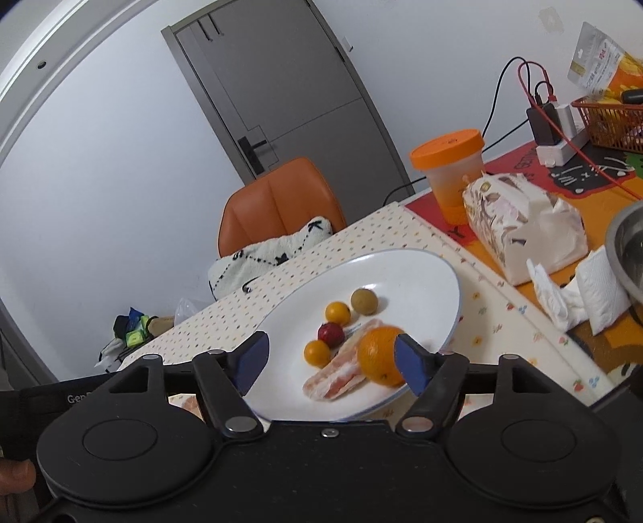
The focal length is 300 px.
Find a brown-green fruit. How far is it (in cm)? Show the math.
Location: (362, 300)
Opposite edges: (350, 297), (377, 305)
Span in pixels = sqrt((377 - 350)**2 + (305 - 297)**2) = 28 px
Actual span ~ 2.6 cm
Depth = focal length * actual span / span in pixels = 300 * 2.6 / 28 = 27.9 cm
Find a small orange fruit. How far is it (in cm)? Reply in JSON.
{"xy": [318, 355], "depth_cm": 24.1}
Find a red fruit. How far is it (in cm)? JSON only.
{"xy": [329, 333], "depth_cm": 25.4}
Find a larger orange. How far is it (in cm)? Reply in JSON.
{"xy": [376, 349], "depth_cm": 17.9}
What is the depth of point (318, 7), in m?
1.23
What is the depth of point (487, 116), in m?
0.74
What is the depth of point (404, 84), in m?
1.07
